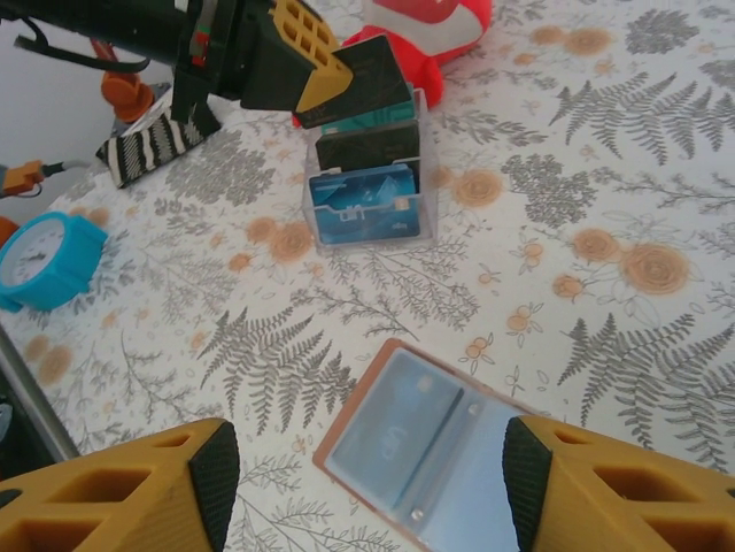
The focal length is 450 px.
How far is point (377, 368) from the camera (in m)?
0.331
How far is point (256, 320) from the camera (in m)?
0.393
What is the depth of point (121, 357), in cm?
42.0
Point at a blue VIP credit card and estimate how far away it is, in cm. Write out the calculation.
Location: (371, 204)
Edge pixels: (316, 213), (416, 198)
Apparent size = √((416 - 316)² + (213 - 198)²) = 101 px
Physical size ≈ 8.5 cm
Depth = focal length × physical size / apparent size = 450 × 8.5 / 101 = 37.9 cm
